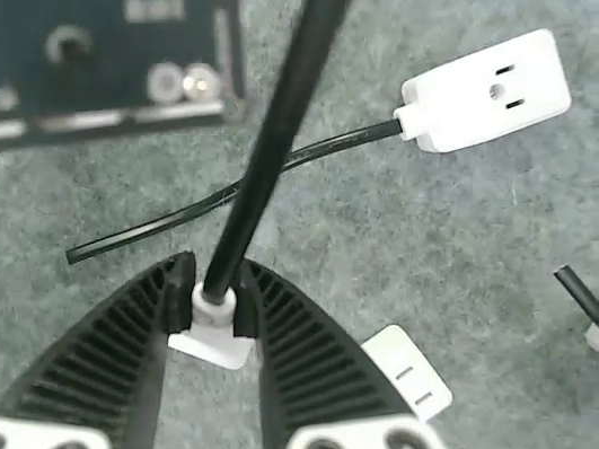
Prompt: How wide is the white socket at <486, 91> from the gripper's point of view? Answer in centimeters. Roughly is fine. Answer in a sentence.
Response: Measured across, the white socket at <486, 91> comes to 3 centimeters.

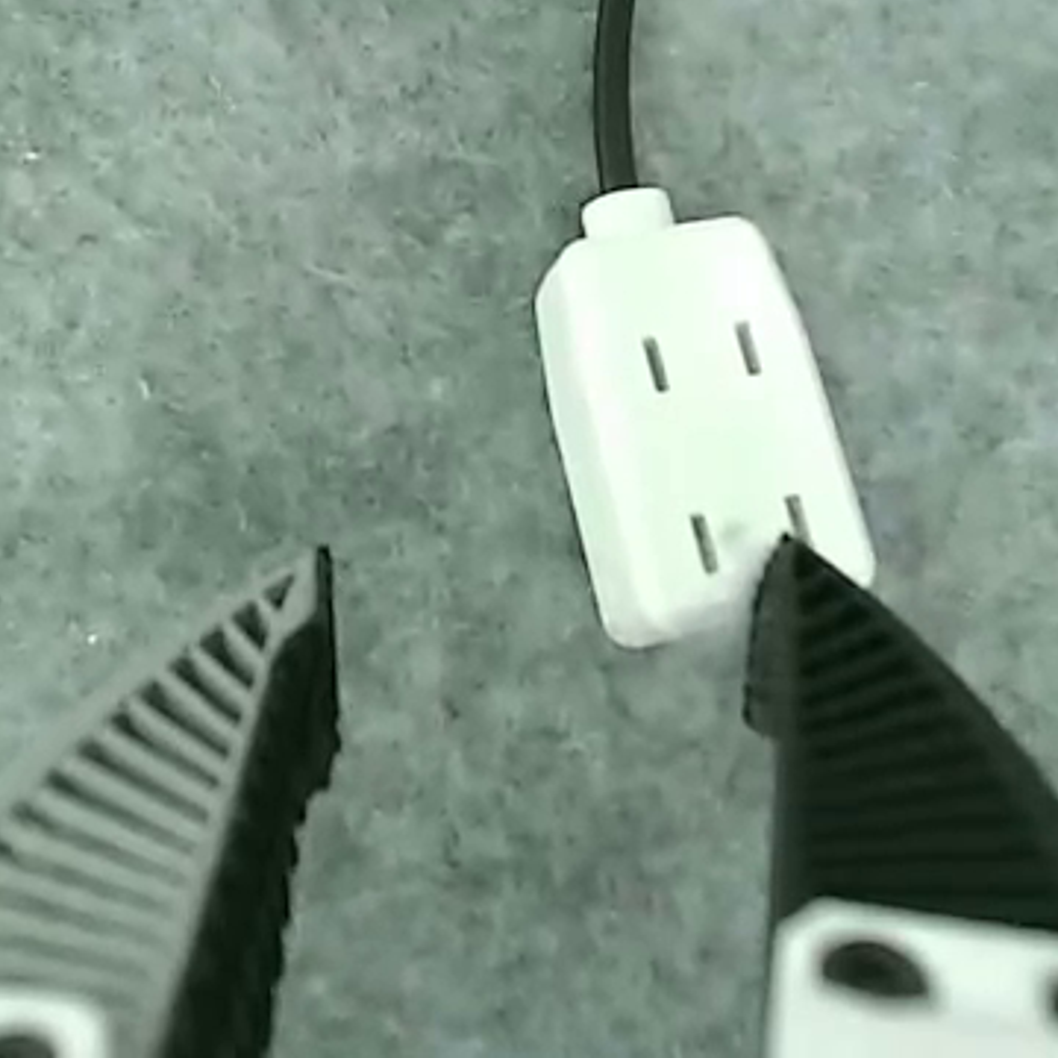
Prompt: How wide is the white outlet socket at <697, 415> from the gripper's point of view? Answer in centimeters. Roughly is fine. Answer in a sentence.
Response: Measured across, the white outlet socket at <697, 415> comes to 3 centimeters.

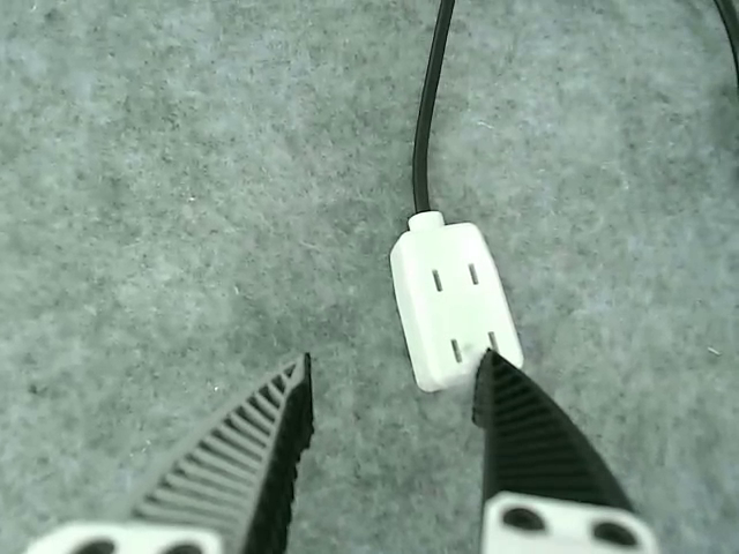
Prompt: How wide is the outlet socket at <454, 302> from the gripper's point of view? Answer in centimeters. Roughly is fine. Answer in a sentence.
Response: Measured across, the outlet socket at <454, 302> comes to 3 centimeters.

